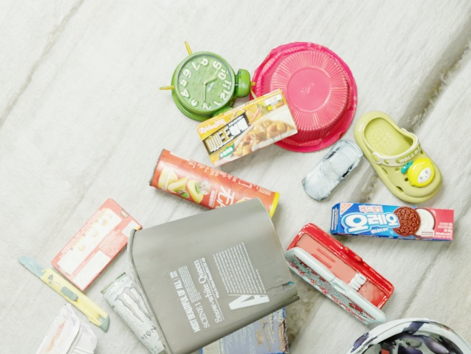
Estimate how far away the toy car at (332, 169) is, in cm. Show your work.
Edges: (356, 143), (307, 194)
True size across the line of sight ≈ 12.3 cm
Apparent size = √((356 − 307)² + (194 − 143)²) = 71 px
Focal length ≈ 660 px
Depth = focal length × true size ÷ apparent size = 660 × 12.3 ÷ 71 = 114.3 cm
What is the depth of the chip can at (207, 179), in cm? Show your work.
Edges: (155, 167), (274, 213)
True size across the line of sight ≈ 21.8 cm
Apparent size = √((274 − 155)² + (213 − 167)²) = 128 px
Depth = focal length × true size ÷ apparent size = 660 × 21.8 ÷ 128 = 112.4 cm
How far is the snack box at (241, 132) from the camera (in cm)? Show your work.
Edges: (204, 146), (289, 109)
True size across the line of sight ≈ 15.4 cm
Apparent size = √((289 − 204)² + (146 − 109)²) = 93 px
Depth = focal length × true size ÷ apparent size = 660 × 15.4 ÷ 93 = 109.3 cm
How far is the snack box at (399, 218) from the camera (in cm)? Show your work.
Edges: (331, 218), (454, 225)
True size across the line of sight ≈ 21.6 cm
Apparent size = √((454 − 331)² + (225 − 218)²) = 123 px
Depth = focal length × true size ÷ apparent size = 660 × 21.6 ÷ 123 = 115.9 cm
